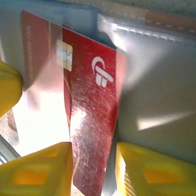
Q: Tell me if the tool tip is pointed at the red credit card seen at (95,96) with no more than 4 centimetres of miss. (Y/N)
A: Y
